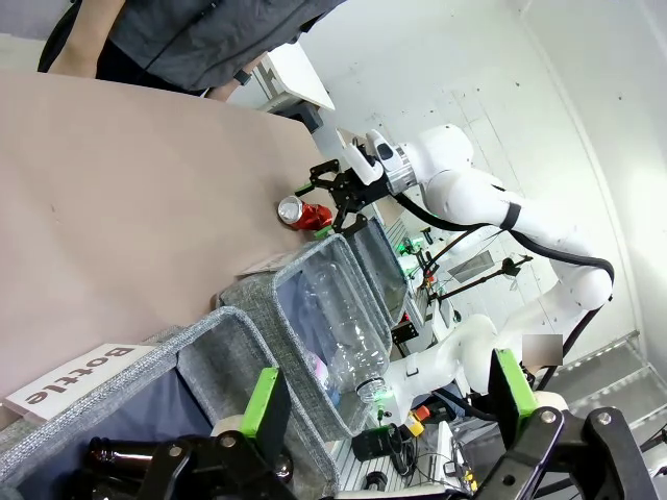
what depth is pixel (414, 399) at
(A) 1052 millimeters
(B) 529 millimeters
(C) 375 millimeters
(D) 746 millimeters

A

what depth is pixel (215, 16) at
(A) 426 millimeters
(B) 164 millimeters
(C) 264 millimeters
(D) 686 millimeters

A

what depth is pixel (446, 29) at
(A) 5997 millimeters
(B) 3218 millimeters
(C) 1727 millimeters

B

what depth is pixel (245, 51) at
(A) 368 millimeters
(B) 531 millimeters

B

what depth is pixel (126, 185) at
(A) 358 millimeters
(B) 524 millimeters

A

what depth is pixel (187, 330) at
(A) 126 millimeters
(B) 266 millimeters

B

